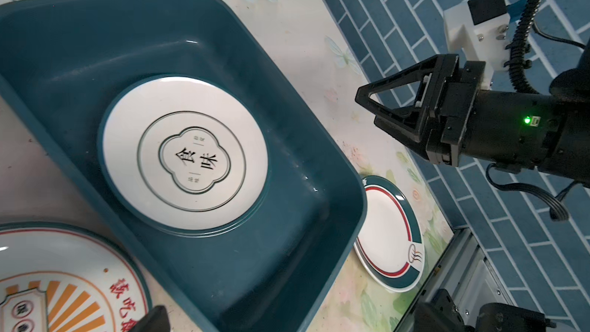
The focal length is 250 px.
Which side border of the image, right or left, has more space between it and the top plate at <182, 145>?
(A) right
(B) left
A
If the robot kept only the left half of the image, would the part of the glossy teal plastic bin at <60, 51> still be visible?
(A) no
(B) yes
B
